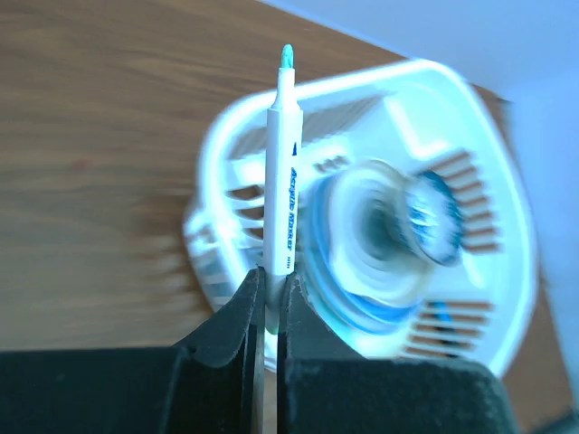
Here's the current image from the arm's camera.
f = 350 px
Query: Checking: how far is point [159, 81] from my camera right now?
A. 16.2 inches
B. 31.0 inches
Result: A. 16.2 inches
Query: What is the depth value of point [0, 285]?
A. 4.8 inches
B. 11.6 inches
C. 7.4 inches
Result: B. 11.6 inches
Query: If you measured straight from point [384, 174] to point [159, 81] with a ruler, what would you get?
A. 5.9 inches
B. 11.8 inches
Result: B. 11.8 inches
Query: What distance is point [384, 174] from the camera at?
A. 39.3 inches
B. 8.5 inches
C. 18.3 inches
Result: C. 18.3 inches
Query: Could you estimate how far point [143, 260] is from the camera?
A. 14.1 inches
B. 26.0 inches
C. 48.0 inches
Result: A. 14.1 inches
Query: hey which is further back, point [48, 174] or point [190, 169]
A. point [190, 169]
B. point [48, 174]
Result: A. point [190, 169]
